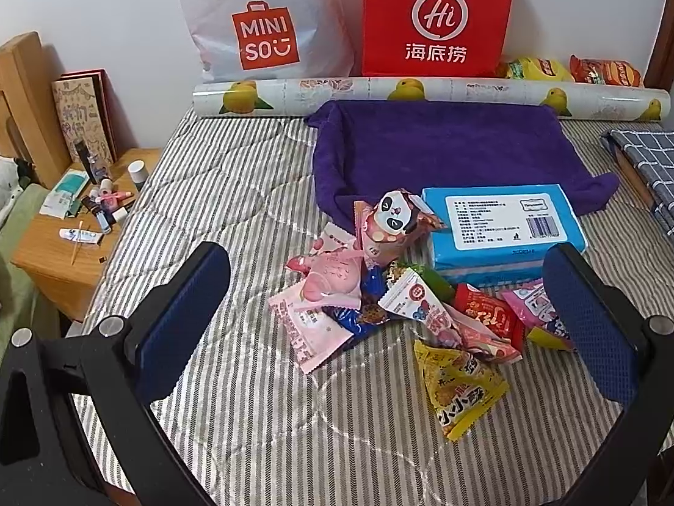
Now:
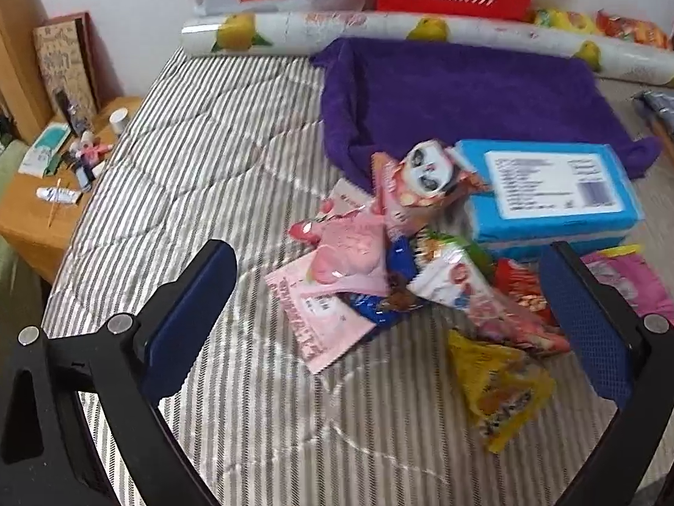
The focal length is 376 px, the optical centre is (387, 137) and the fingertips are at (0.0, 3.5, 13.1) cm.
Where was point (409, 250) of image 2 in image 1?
[382, 276]
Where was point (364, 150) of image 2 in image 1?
[348, 198]
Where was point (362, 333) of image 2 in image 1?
[343, 341]
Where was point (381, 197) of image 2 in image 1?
[360, 236]
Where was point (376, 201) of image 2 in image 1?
[356, 240]
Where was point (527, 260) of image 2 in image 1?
[482, 284]
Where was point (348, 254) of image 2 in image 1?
[331, 278]
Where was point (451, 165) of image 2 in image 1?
[411, 208]
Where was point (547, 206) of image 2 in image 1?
[496, 239]
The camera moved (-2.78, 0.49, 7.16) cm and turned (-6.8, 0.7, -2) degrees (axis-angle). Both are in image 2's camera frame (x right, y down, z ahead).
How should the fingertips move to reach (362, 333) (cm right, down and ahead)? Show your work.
Same point in image 1: (343, 341)
Lens distortion: too large to triangulate
Depth by eye ≈ 21.5 cm
Right of the camera ≈ -1.6 cm
Down from the camera ≈ 12.5 cm
Offset = (right, down, depth) − fingertips = (-1.6, 12.5, 21.5) − (0.0, 3.5, 13.1) = (-1.6, 9.0, 8.4) cm
Is that point where the fingertips would close? no
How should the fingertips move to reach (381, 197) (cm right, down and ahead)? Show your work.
Same point in image 1: (360, 236)
Lens distortion: small
Without the rotation = (360, 236) rotated by (6.8, -0.7, 2) degrees = (353, 189)
Parallax in x = 353 − 381 = -28 px
Pixels from centre = 353 − 387 = -34 px
Depth = (focal length × move right − pixels from centre × move ahead) ÷ parallax = (376 × (-2.78) − (-34) × 7.16) ÷ (-28) = (-1045.28 − (-243.44)) ÷ (-28) = -801.84 ÷ (-28) = 28.6 cm
Right of the camera = (x − centre x) × depth ÷ focal length = (381 − 387) × 28.6 ÷ 376 = -0.5 cm
Down from the camera = (y − centre y) × depth ÷ focal length = (197 − 137) × 28.6 ÷ 376 = 4.6 cm
Offset = (right, down, depth) − fingertips = (-0.5, 4.6, 28.6) − (0.0, 3.5, 13.1) = (-0.5, 1.1, 15.5) cm
Is that point where the fingertips would close? no
